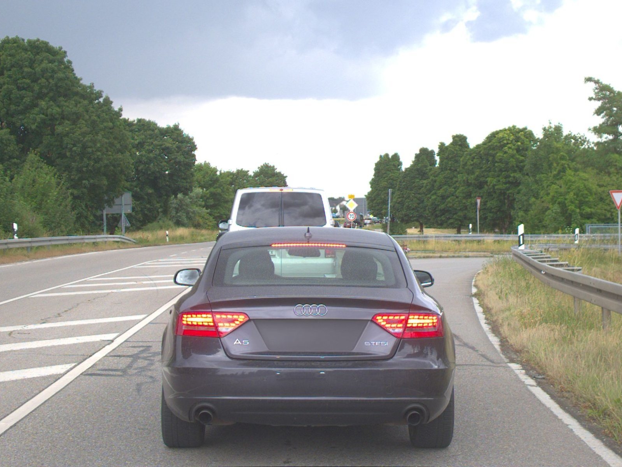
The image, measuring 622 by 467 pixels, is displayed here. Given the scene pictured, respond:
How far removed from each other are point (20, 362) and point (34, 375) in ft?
3.73

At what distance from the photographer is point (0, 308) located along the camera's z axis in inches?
817

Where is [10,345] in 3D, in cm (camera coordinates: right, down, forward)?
(-339, 125, 1505)

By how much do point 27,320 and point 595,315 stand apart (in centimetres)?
765

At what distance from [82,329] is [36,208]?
39144 millimetres

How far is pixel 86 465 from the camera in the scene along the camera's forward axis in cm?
796

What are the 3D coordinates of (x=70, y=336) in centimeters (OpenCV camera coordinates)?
(-291, 124, 1616)

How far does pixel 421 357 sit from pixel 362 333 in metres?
0.36

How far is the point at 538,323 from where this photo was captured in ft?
50.6

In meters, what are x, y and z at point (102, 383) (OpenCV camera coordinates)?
(-1.84, 1.32, 11.76)

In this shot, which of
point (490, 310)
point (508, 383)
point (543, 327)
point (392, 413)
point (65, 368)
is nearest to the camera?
point (392, 413)

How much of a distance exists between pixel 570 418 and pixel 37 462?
4.02m

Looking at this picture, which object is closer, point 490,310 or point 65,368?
point 65,368

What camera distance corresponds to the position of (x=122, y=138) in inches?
3057

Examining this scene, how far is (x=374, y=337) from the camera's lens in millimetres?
7505

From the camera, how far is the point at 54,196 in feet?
208

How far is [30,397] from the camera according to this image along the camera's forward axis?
1088 cm

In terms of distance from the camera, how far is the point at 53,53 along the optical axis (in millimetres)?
78316

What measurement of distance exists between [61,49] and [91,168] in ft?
27.9

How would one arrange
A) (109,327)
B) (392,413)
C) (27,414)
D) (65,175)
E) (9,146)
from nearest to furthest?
(392,413)
(27,414)
(109,327)
(65,175)
(9,146)

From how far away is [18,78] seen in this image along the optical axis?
7689cm

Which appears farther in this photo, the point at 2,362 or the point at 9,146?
the point at 9,146

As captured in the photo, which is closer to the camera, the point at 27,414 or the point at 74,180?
the point at 27,414
